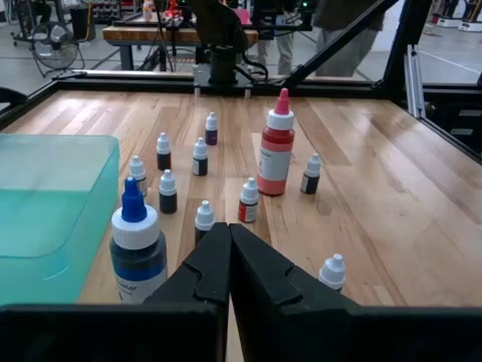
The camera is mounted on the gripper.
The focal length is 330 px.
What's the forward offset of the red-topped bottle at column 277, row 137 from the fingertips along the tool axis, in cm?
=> About 24.5 centimetres.
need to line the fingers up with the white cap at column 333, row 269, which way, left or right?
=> Right.
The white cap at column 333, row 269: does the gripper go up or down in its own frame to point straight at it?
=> Down.
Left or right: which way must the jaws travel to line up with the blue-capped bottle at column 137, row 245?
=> Left.
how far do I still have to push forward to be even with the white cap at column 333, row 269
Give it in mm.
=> About 103 millimetres.
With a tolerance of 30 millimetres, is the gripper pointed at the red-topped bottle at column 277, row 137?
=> No.
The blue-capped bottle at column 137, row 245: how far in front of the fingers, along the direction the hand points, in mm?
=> About 64 millimetres.
